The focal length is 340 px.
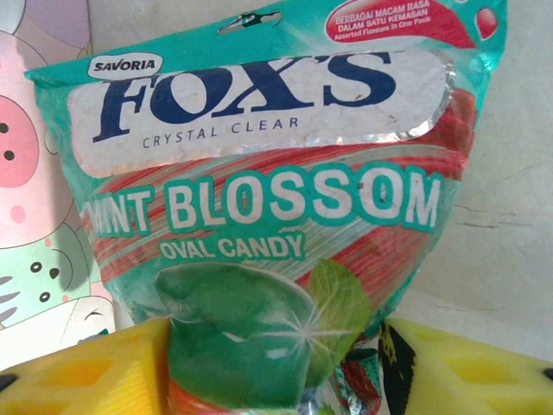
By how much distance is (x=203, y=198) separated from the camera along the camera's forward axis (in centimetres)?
7.4

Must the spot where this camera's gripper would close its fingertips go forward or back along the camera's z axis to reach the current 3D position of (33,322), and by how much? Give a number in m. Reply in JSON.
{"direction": "forward", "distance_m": 0.035}

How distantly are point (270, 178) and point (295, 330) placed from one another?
0.106 ft

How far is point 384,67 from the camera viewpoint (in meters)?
0.072

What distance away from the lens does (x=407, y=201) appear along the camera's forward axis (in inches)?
2.66

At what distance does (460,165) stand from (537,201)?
38 millimetres

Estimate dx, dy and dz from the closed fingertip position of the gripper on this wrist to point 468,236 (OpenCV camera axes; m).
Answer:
(0.055, -0.027, 0.004)

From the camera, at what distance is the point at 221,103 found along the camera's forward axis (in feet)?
0.255

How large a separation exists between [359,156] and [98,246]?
0.070 m

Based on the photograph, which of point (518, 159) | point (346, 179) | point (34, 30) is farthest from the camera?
point (34, 30)

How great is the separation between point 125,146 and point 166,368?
5.6cm

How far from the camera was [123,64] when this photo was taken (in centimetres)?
9.7

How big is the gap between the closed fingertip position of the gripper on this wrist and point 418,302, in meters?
0.047

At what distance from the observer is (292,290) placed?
71 millimetres

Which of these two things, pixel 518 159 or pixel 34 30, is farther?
pixel 34 30

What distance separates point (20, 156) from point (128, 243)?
6.6 centimetres

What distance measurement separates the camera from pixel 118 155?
0.082 metres

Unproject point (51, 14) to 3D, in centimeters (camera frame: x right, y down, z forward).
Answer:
(-7.8, -6.9, 11.9)

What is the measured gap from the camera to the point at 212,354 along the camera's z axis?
0.075m

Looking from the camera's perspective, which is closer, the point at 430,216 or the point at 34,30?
the point at 430,216

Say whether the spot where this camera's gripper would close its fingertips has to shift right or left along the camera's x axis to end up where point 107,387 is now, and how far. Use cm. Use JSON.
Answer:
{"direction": "left", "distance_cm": 3.1}

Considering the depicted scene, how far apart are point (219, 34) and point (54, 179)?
0.275ft

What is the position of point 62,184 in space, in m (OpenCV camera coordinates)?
(-0.081, -0.009, 0.131)

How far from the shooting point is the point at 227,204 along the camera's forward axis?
7.2cm

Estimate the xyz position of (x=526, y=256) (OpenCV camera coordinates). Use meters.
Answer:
(0.070, 0.013, 0.092)

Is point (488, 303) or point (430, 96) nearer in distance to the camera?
point (430, 96)

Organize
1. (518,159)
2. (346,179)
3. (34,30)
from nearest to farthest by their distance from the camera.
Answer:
(346,179) → (518,159) → (34,30)
